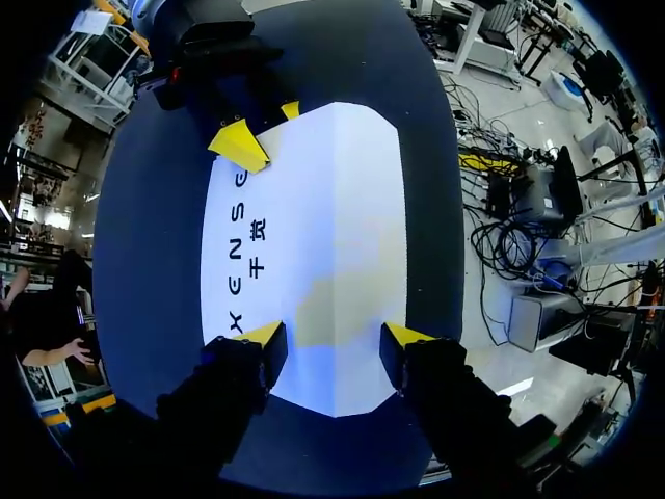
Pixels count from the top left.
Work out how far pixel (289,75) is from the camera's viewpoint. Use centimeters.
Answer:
22.4 cm
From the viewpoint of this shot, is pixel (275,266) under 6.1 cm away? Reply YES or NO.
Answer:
NO
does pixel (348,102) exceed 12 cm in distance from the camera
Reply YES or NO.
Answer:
YES
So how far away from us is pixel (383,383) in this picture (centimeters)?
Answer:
10.9 cm
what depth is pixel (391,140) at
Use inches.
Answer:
5.3 in
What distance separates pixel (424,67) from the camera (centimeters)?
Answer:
20.5 cm
